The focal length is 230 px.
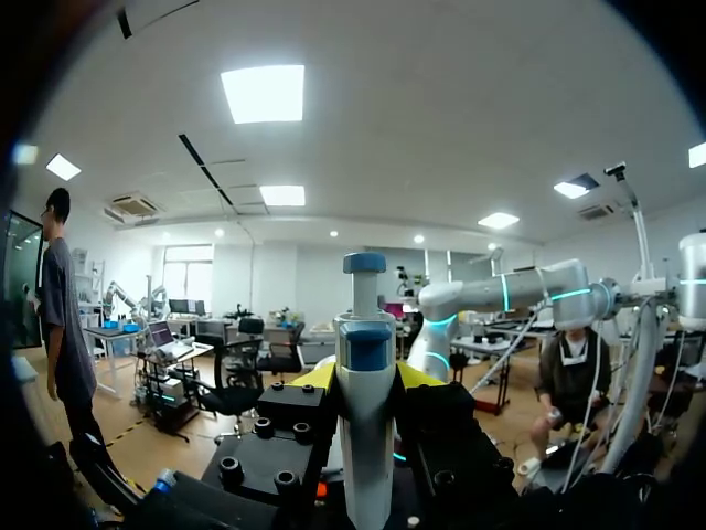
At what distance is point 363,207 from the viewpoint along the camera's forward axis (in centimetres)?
358.2

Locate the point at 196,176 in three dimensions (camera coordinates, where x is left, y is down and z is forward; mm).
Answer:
(1979, -1187, 2059)

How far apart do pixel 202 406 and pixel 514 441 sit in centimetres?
303.7

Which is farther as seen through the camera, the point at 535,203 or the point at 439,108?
the point at 535,203

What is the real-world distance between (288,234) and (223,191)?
194.3cm

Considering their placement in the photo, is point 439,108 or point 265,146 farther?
point 265,146

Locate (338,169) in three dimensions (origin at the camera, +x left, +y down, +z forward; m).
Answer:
(0.296, -1.205, 2.437)

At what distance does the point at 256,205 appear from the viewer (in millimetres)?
3213

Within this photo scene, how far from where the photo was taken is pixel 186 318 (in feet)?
13.593

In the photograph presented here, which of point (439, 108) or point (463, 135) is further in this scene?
point (463, 135)

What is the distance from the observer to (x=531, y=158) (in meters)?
1.840

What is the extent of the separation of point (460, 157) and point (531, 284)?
2.161 metres

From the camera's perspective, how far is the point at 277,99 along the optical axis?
4.053ft

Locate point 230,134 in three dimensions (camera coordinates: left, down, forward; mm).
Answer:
(1195, -1267, 1546)

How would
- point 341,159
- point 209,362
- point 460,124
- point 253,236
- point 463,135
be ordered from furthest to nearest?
point 253,236 → point 209,362 → point 341,159 → point 463,135 → point 460,124

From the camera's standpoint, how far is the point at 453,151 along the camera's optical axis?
2031 mm

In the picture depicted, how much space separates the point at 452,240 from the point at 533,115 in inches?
156.44

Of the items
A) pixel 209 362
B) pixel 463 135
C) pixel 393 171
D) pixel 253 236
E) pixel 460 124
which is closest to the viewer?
pixel 460 124

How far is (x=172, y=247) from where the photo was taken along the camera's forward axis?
14.875 feet

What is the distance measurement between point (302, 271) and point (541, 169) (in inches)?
191.09

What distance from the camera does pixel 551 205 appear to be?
2.899 m

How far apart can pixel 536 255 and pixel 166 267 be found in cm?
1000.6

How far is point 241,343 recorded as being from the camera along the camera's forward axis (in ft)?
4.565
